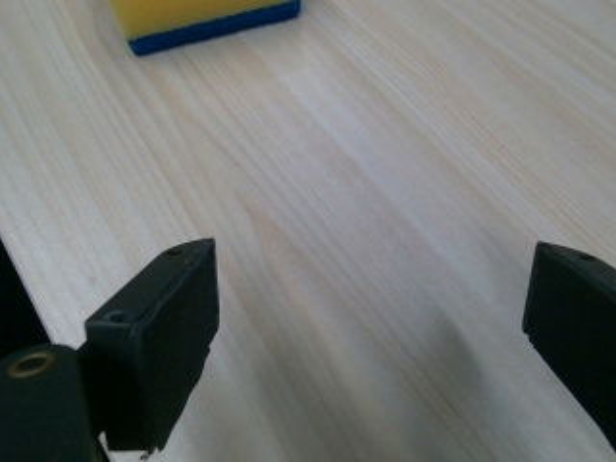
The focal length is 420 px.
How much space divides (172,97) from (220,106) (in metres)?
0.019

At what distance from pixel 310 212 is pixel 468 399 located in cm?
7.2

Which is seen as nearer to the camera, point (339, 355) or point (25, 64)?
point (339, 355)

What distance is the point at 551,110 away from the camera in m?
0.150

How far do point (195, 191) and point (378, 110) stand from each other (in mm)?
71

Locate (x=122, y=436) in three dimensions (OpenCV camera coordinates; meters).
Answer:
(-0.029, 0.032, 0.066)

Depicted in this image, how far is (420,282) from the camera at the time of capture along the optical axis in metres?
0.126

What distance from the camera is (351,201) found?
0.451 feet

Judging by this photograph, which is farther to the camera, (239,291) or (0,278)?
(0,278)

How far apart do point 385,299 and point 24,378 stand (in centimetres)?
9.0

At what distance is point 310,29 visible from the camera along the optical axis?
16.9cm

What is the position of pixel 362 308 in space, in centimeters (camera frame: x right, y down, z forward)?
(1.6, 2.3, 12.3)

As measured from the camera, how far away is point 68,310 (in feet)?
0.411

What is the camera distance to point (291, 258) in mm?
130

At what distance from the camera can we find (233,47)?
0.166m

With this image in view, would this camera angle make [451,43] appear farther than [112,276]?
Yes

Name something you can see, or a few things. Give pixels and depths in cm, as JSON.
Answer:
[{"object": "sponge", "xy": [203, 20], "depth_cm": 15.8}]

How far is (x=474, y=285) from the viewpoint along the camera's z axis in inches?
4.90
